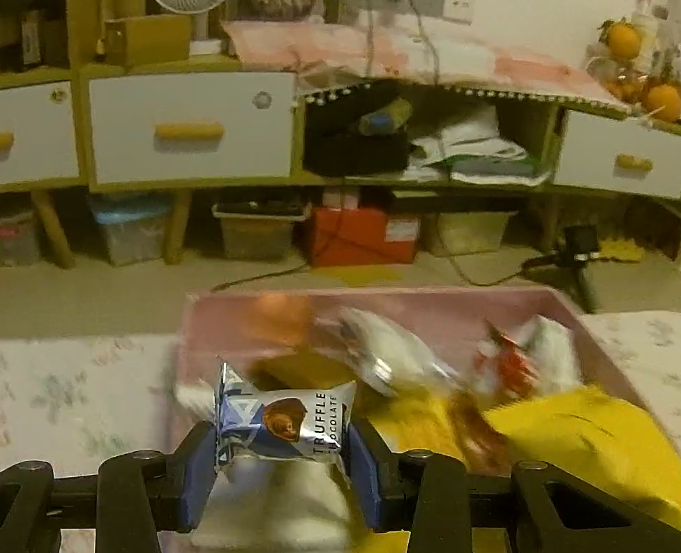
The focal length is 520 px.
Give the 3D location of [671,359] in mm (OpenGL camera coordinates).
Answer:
(283, -65, -374)

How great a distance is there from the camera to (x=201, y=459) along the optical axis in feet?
0.363

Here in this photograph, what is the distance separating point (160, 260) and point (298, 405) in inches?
37.56

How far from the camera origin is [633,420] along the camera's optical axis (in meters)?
0.163

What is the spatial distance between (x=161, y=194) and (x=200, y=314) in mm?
738

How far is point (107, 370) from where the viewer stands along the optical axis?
0.990ft

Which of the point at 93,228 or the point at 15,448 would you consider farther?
the point at 93,228

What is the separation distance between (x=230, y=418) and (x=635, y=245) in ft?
4.920

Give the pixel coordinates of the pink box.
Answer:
(397, 306)

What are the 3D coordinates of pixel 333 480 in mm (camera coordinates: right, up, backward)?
(-2, -87, -212)

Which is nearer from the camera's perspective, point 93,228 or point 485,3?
point 93,228

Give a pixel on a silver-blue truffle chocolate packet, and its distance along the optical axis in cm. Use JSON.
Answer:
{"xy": [285, 426], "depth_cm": 14.4}

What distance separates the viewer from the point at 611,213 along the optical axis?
4.696 ft

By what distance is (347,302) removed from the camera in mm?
326

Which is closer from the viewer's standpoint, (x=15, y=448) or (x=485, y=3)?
(x=15, y=448)

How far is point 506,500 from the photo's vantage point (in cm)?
9.0

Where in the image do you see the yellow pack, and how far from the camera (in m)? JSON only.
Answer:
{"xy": [599, 452], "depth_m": 0.151}

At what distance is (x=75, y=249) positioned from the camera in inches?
39.58

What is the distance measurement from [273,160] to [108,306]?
407 millimetres

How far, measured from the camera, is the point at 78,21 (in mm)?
741
